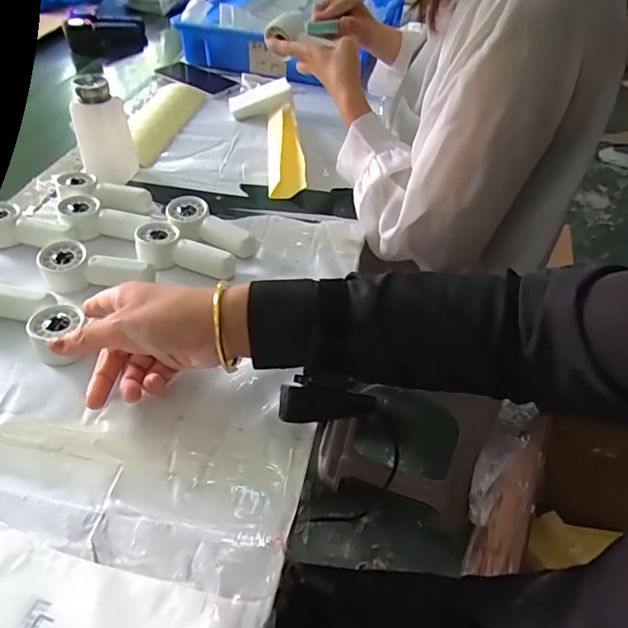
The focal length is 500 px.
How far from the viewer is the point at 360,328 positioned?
0.34 meters

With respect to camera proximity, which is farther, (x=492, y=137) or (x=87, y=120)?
(x=87, y=120)

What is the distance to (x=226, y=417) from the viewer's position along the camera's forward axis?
41.0 cm

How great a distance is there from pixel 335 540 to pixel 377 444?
0.797 feet

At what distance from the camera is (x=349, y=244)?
0.59 m

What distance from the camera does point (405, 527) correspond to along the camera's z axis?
1.06 meters

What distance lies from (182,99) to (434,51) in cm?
48.6

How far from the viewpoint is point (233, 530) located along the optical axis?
341mm

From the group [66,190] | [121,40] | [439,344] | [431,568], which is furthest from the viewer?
[121,40]

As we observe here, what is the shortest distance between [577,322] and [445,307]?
3.21 inches

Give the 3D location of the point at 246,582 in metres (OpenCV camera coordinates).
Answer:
(-0.043, 0.172, 0.319)

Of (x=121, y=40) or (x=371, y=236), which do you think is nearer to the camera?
(x=371, y=236)

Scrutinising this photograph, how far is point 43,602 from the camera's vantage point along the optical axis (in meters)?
0.31

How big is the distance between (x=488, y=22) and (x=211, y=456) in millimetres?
424

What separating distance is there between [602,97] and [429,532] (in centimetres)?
89.0

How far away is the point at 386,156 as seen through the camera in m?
0.56

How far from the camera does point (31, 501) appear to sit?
35.3cm

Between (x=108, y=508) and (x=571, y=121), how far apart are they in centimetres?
52.4

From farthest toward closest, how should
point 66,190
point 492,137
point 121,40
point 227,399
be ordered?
1. point 121,40
2. point 66,190
3. point 492,137
4. point 227,399

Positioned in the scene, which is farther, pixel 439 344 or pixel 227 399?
pixel 227 399

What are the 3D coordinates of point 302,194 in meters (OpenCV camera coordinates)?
(-0.016, -0.159, 0.661)

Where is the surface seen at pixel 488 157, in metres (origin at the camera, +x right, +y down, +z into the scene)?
(0.172, -0.153, 0.488)

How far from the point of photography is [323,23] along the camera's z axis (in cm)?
63.9
